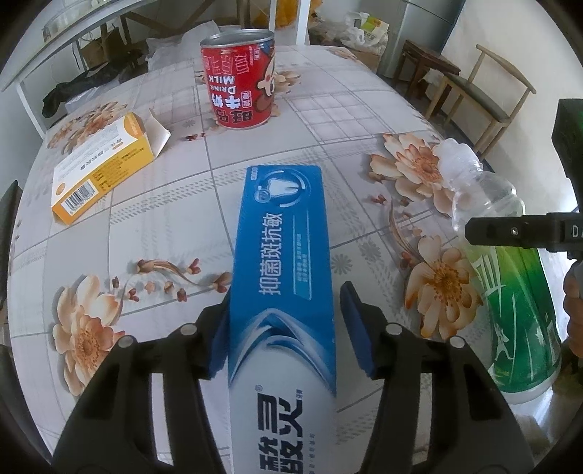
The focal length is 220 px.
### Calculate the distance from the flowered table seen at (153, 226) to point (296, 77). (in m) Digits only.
0.276

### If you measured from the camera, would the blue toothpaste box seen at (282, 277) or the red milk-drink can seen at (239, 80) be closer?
blue toothpaste box

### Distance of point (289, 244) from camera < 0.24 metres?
Yes.

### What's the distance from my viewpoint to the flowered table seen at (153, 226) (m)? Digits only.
0.144

